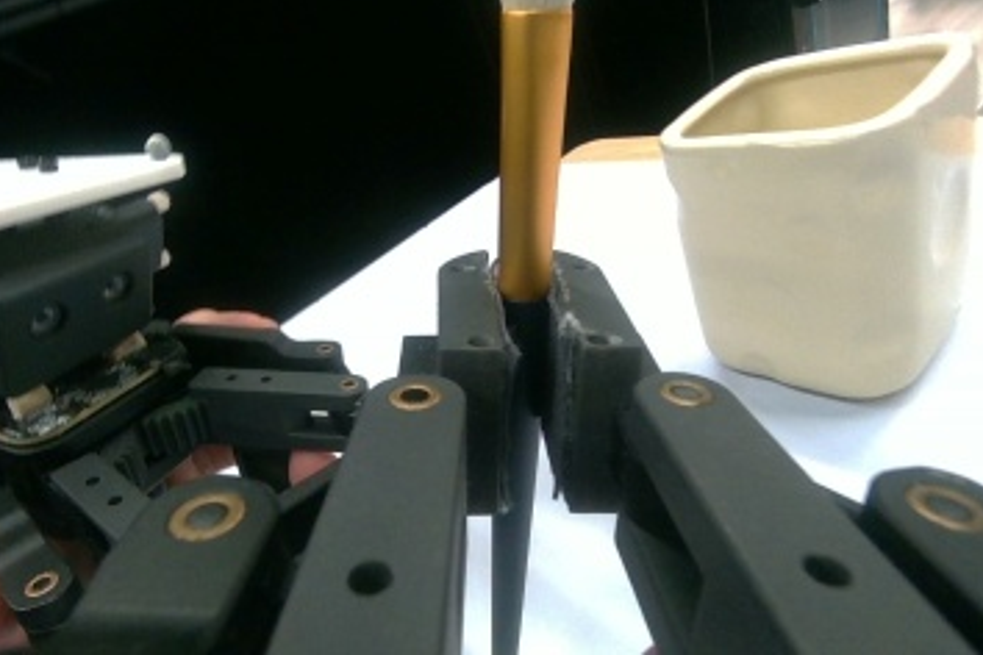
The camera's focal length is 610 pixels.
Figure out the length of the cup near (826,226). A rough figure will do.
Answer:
Around 13 centimetres long.
